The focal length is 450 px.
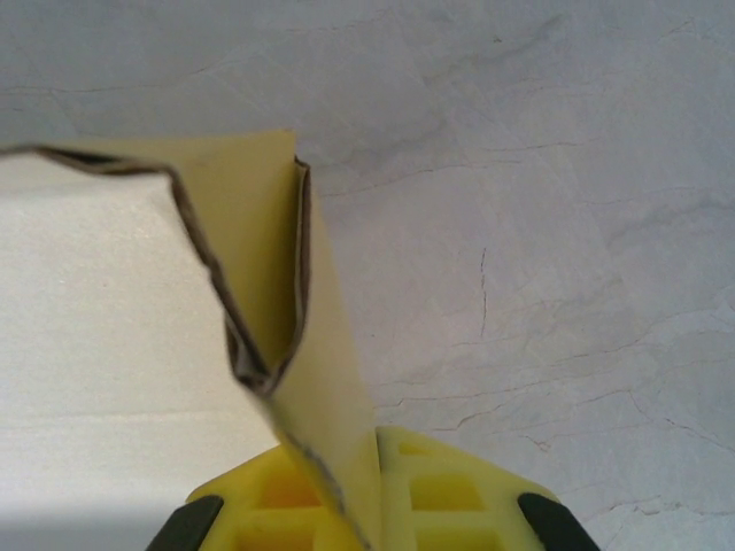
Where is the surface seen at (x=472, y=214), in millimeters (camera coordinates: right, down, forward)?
(56, -32, 231)

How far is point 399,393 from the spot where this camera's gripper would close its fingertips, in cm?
12.8

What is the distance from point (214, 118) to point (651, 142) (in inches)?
9.82

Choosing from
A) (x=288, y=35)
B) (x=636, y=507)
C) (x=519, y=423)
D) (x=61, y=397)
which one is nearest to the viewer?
(x=61, y=397)

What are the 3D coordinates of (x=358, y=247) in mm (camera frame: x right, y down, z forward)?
(-2, -14, 212)

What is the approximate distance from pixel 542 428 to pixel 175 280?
0.201m

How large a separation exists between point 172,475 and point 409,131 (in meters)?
0.187

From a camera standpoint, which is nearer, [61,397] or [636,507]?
[61,397]

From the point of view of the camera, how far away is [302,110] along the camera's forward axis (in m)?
0.204

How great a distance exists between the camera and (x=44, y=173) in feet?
0.565

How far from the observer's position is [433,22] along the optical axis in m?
0.224

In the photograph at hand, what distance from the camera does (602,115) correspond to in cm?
25.7

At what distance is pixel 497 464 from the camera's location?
0.235m

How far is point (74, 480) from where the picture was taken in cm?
17.5

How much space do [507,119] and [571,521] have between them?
0.218 m

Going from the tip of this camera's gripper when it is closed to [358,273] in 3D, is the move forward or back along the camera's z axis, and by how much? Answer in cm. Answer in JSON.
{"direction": "forward", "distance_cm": 11.9}

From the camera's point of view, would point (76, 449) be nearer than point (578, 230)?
Yes

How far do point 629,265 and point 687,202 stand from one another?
0.202 feet

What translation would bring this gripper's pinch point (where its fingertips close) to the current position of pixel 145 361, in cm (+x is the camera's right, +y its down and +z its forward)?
(-8.7, -0.2, 8.5)

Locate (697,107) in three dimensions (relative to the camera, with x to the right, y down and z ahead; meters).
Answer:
(0.210, -0.106, 0.280)

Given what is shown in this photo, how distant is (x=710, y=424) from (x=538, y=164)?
203 mm

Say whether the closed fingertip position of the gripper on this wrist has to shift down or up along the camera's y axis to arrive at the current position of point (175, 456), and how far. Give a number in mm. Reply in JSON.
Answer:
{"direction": "down", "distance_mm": 39}

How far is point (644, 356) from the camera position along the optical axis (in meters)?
0.267

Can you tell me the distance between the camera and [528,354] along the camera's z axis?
24.1 centimetres

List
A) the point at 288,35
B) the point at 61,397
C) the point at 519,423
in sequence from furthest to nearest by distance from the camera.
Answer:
the point at 519,423
the point at 288,35
the point at 61,397

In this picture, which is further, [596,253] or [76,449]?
[596,253]

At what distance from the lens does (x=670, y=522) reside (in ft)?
0.896
